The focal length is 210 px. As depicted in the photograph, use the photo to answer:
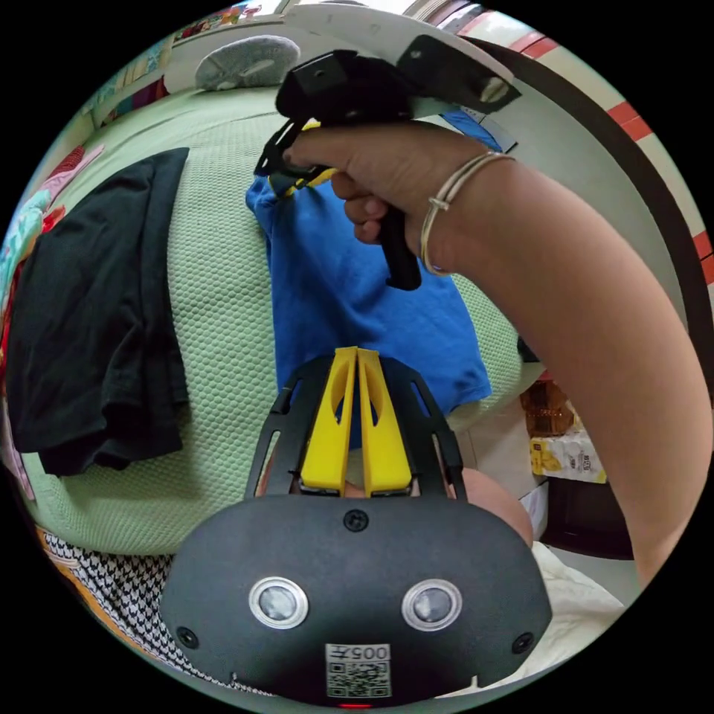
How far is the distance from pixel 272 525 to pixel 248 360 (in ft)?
0.684

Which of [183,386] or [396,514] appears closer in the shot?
[396,514]

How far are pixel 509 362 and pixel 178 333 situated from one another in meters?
0.548

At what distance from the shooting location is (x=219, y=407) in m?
0.202

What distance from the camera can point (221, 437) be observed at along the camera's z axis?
7.92 inches

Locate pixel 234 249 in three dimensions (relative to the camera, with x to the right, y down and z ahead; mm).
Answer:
(-163, -150, 220)

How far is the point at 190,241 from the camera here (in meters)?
0.195

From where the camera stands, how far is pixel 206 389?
0.198 metres

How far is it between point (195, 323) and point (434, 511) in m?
0.277

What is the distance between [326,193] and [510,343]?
1.417 feet

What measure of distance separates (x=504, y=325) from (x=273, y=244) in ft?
1.418

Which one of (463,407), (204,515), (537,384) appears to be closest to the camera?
(204,515)

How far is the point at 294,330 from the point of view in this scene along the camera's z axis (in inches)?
8.73

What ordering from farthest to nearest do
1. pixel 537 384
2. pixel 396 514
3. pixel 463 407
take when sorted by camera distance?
pixel 537 384, pixel 463 407, pixel 396 514

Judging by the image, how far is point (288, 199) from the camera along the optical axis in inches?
8.45

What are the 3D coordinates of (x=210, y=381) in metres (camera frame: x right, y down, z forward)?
(-0.169, 0.019, 0.201)

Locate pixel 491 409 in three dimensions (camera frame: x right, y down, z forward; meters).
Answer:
(0.264, 0.091, 0.363)

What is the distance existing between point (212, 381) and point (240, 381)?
34mm

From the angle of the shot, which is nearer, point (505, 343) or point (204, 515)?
point (204, 515)

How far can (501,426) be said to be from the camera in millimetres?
1222

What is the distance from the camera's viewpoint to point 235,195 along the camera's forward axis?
0.729 feet

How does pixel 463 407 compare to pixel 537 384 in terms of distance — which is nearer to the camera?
pixel 463 407

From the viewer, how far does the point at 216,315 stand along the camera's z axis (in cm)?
20.9
